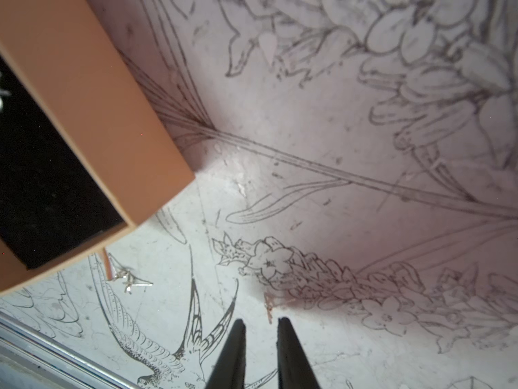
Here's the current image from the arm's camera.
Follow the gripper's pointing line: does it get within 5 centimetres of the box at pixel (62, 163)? No.
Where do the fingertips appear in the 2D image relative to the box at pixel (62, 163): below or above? Below.
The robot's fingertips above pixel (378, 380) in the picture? Yes.
